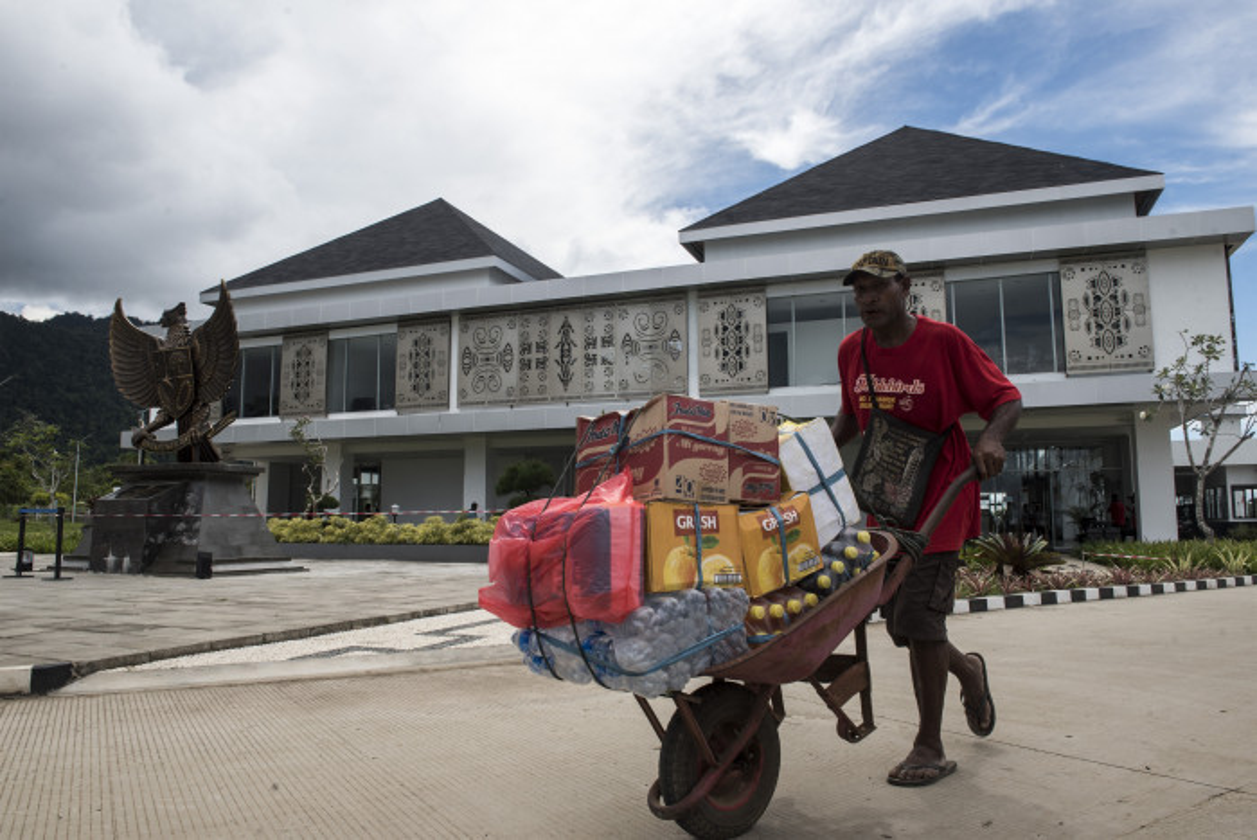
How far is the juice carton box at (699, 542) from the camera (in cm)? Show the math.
Opposite edges: (644, 547), (741, 547)
True size ~ 27.4 cm
Size in pixels = 741 - 644 = 97 px
Focal length ~ 870 px
Distance from the camera = focal length * true size / size in pixels = 870 * 27.4 / 97 = 245.8 cm
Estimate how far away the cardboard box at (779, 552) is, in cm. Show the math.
Opposite edges: (768, 505), (787, 586)
True size ~ 25.3 cm
Size in pixels = sqrt((787 - 768)**2 + (586 - 505)**2) = 83 px
Distance from the camera = focal length * true size / size in pixels = 870 * 25.3 / 83 = 265.2 cm
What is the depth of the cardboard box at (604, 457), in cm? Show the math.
Opposite edges: (581, 416), (581, 494)
True size ~ 25.3 cm
Size in pixels = 494 - 416 = 78 px
Distance from the camera = focal length * true size / size in pixels = 870 * 25.3 / 78 = 282.2 cm
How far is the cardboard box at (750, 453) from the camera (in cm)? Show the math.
Opposite edges: (752, 403), (755, 504)
True size ~ 31.6 cm
Size in pixels = sqrt((755 - 752)**2 + (504 - 403)**2) = 101 px
Distance from the camera = focal length * true size / size in pixels = 870 * 31.6 / 101 = 272.2 cm
